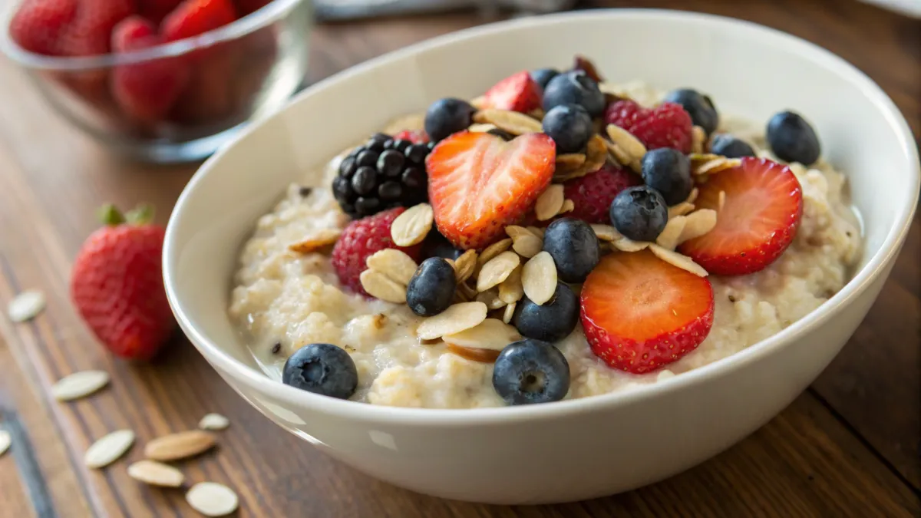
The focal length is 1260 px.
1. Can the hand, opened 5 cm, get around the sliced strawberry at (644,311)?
yep
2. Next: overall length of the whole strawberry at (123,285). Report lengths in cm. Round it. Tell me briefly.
Roughly 4 cm.
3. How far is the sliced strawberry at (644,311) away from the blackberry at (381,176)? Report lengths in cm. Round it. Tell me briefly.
Somewhere around 7 cm.
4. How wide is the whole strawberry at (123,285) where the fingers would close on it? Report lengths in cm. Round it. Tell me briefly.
About 2 cm across.
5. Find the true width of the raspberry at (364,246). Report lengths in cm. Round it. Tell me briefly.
roughly 2 cm
